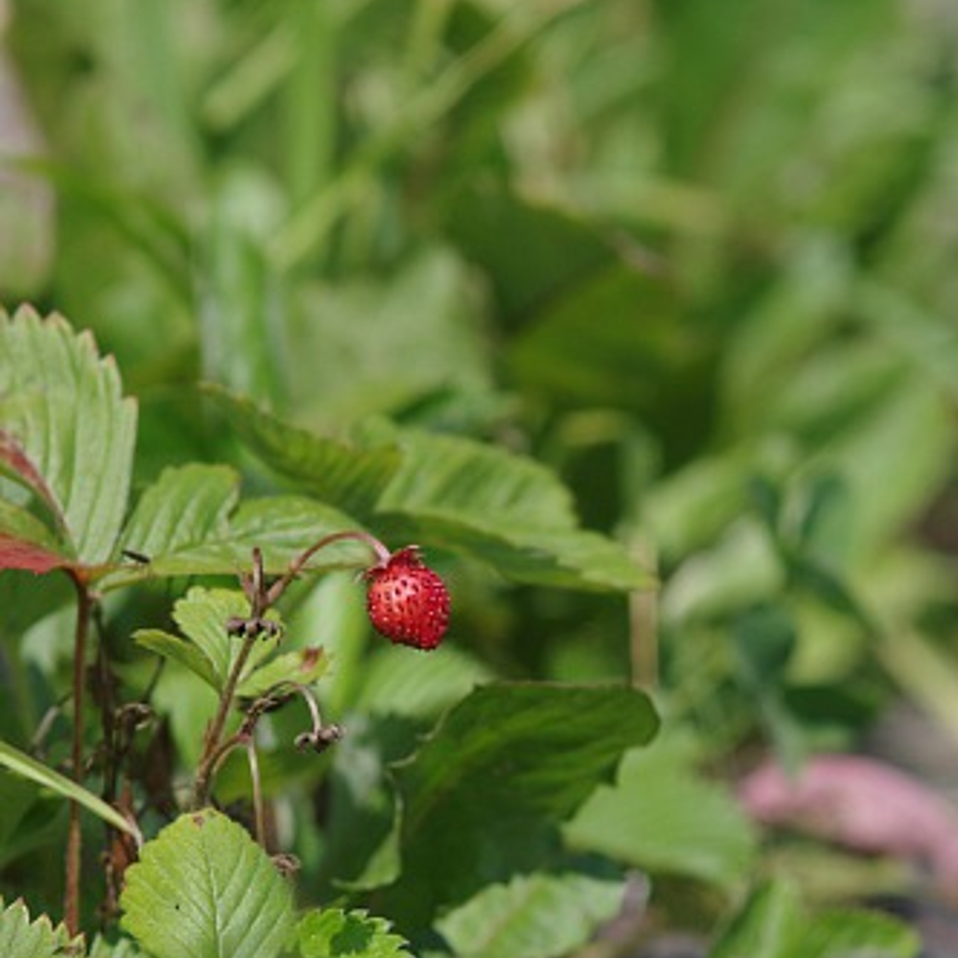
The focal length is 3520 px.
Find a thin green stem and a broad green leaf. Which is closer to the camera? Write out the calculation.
Thin green stem: at (76, 760), depth ≈ 40.1 cm
Broad green leaf: at (440, 497), depth ≈ 45.3 cm
Comparison: 40.1 < 45.3
Closer to the camera: thin green stem
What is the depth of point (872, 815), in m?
0.67
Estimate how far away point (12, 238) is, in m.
0.62
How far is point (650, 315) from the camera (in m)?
0.64
